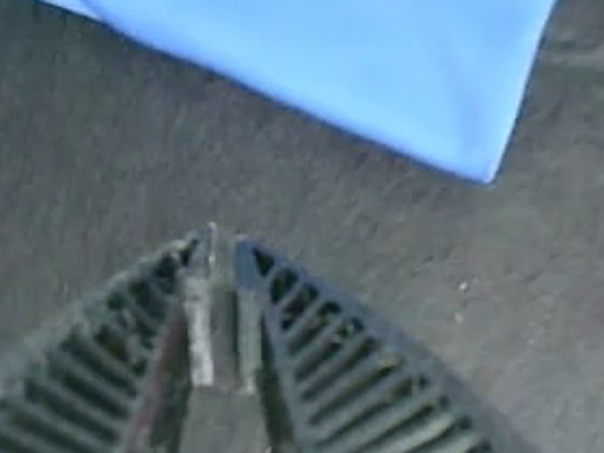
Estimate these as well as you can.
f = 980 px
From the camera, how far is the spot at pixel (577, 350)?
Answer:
29.4cm
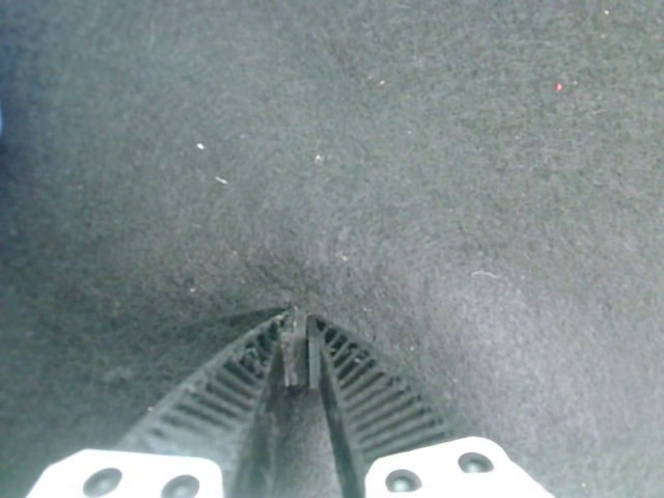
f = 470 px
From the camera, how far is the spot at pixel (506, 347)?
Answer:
15.8cm
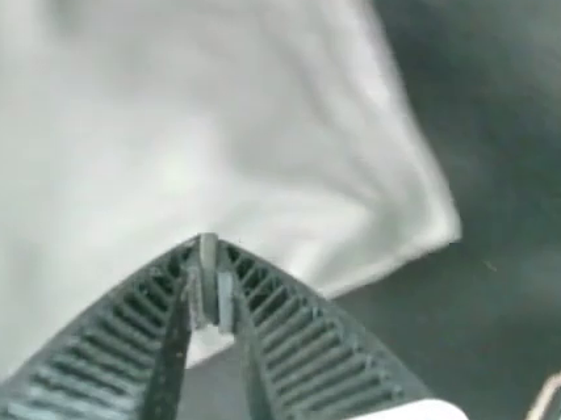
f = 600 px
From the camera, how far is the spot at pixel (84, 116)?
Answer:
20.4cm
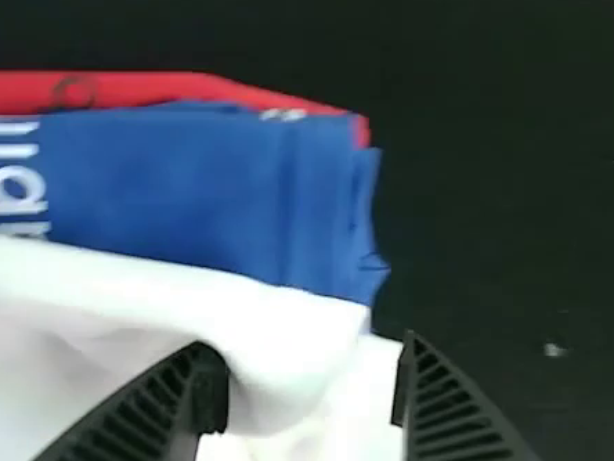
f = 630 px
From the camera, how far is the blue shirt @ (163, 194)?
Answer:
16.4cm
